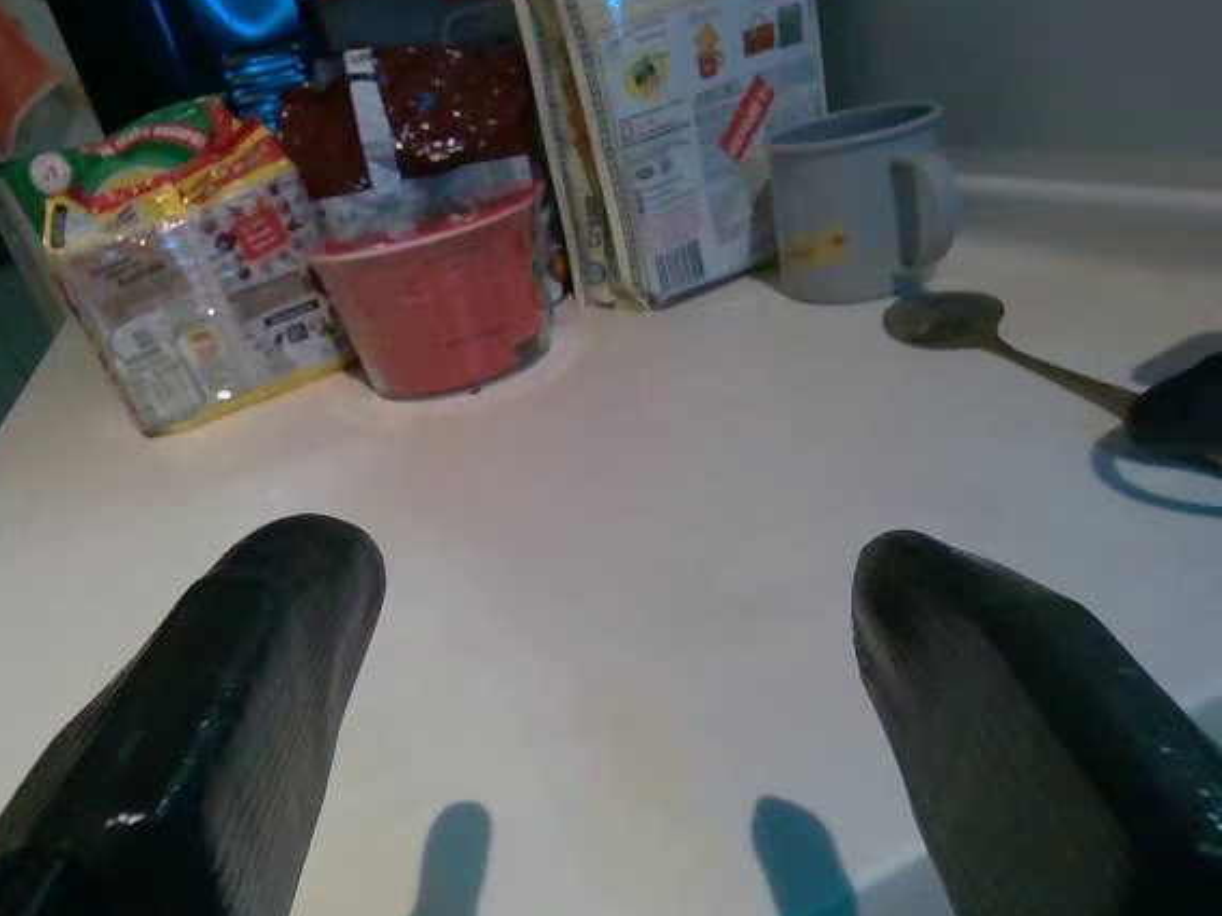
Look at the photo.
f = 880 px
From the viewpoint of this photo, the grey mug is 40.4 centimetres away.
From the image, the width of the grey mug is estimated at 8.2 centimetres.
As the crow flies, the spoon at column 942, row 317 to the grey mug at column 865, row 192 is 6.9 centimetres.
